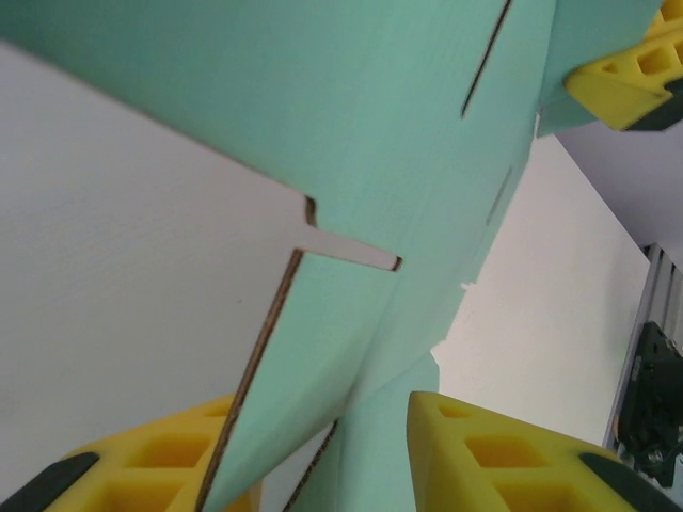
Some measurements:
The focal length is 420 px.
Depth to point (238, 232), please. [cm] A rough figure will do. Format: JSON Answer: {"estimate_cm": 27}
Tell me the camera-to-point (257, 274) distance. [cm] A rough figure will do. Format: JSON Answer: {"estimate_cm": 27}
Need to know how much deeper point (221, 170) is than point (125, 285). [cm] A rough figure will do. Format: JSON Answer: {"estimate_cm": 7}
